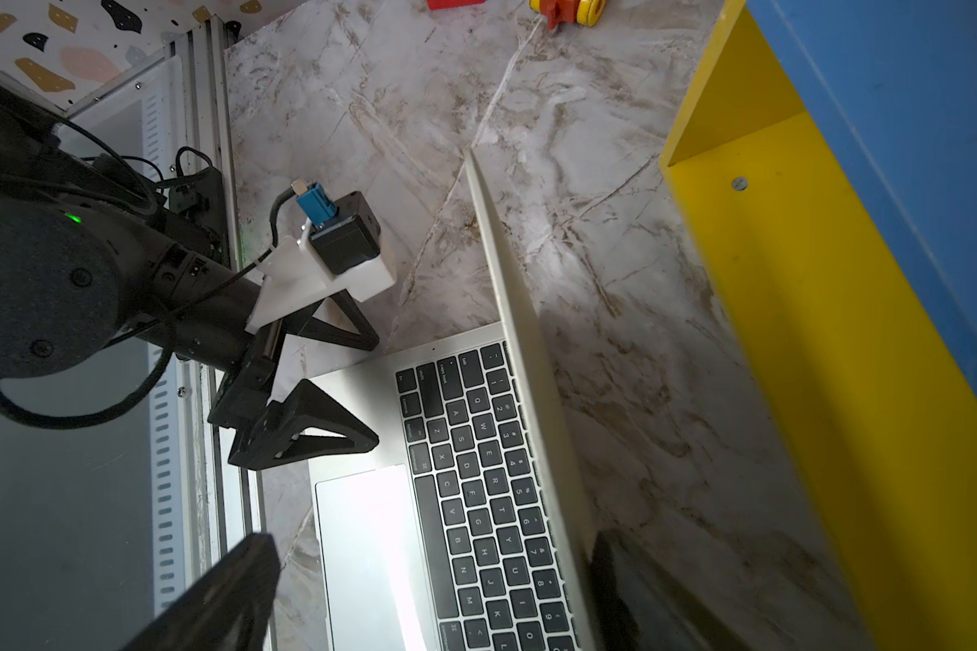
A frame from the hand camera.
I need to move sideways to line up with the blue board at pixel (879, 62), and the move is 163 mm to the right.
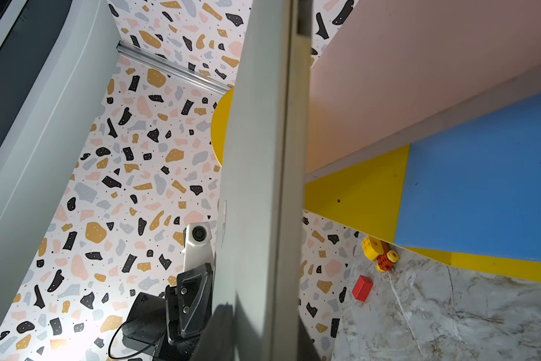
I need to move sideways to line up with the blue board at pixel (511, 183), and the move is 319 mm to the right.
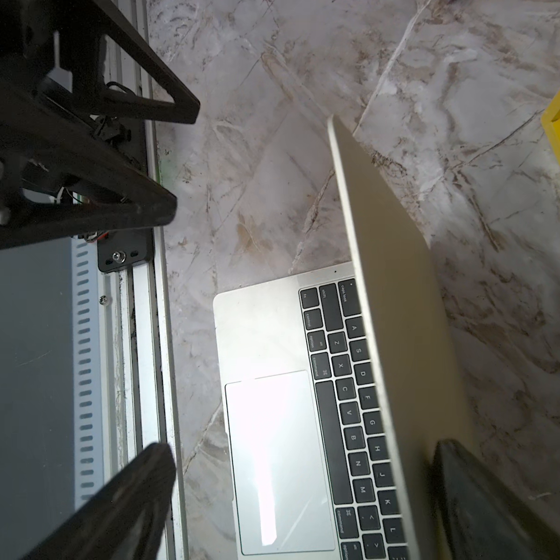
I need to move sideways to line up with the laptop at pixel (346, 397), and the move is 35 mm to the right.
